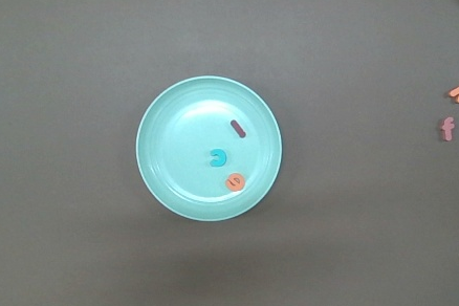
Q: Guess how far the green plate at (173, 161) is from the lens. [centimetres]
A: 57.0 centimetres
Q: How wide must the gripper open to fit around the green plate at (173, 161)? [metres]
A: 0.198 metres
